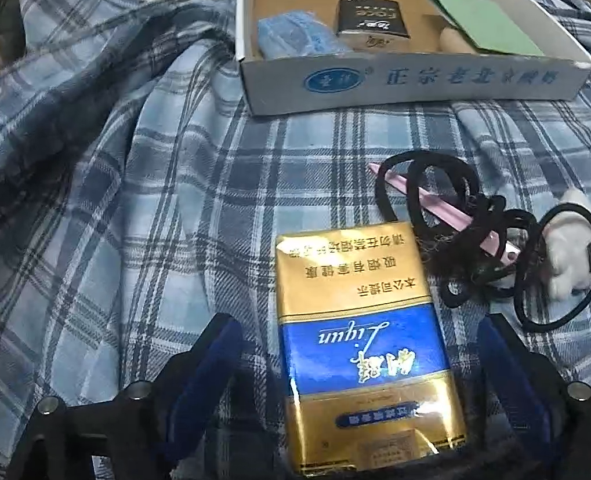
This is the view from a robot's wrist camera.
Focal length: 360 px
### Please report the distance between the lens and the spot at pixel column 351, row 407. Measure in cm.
10.2 centimeters

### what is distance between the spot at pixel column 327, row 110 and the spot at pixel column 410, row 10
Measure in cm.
15.7 centimeters

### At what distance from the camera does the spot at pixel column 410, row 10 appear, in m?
0.251 meters

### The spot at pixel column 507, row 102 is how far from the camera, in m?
0.194 meters

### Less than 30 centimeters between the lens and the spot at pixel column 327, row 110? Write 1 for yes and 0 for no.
1

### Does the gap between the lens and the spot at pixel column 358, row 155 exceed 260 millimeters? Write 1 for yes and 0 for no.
0

